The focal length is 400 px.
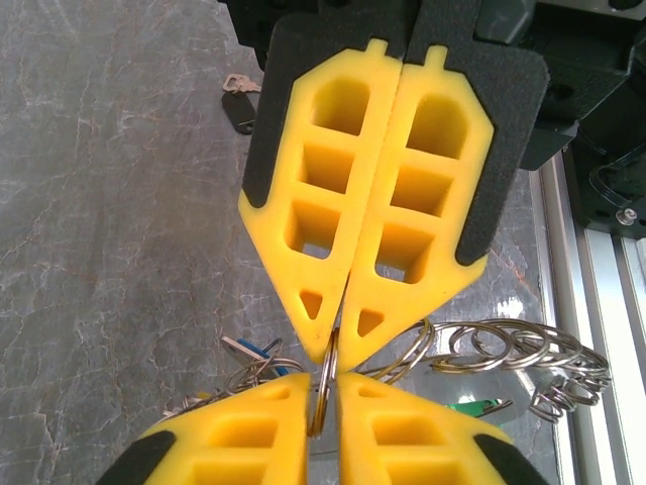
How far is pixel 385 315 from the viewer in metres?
0.08

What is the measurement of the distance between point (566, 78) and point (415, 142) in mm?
47

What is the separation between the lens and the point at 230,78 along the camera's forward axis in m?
0.35

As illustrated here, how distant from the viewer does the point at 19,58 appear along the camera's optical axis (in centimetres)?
33.1

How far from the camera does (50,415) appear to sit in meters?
0.21

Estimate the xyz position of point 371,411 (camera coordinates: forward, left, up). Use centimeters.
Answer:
(7.1, -1.0, -3.0)

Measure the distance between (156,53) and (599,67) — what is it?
1.178 feet

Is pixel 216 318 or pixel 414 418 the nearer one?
pixel 414 418

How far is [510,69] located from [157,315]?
22.6 centimetres

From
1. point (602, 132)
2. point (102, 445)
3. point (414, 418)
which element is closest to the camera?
point (414, 418)

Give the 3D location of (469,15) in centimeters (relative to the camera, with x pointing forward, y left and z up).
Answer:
(7.3, -2.8, 4.2)

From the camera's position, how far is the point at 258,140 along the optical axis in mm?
81

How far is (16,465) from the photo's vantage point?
0.639 ft

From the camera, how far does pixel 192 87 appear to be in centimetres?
33.7

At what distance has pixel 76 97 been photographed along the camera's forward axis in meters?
0.32

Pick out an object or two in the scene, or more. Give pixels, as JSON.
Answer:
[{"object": "keyring", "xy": [321, 405]}, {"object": "green key", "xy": [476, 407]}]

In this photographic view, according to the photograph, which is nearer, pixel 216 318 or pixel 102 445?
pixel 102 445

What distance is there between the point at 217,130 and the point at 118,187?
8.7cm
